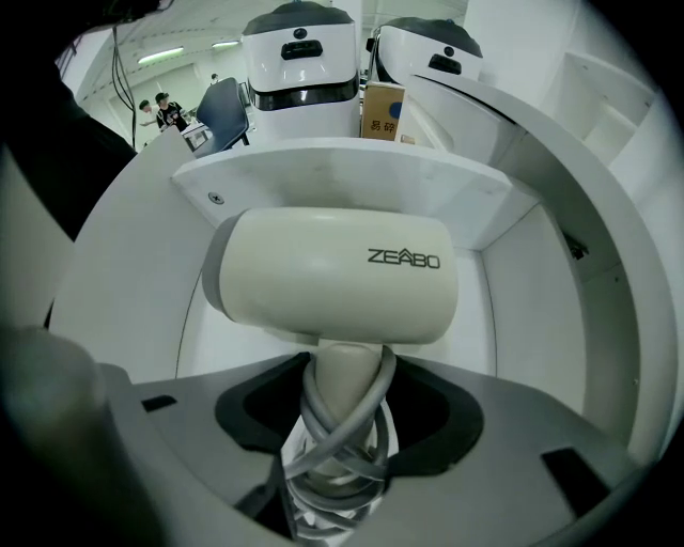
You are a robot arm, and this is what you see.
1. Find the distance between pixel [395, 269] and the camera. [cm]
7.0 centimeters
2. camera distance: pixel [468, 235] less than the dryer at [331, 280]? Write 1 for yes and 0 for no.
0
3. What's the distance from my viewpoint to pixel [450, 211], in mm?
99 millimeters
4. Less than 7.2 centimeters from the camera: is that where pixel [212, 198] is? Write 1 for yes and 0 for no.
0
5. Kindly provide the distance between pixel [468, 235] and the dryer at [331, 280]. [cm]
12.7 centimeters
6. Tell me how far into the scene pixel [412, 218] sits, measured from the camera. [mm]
83 millimeters
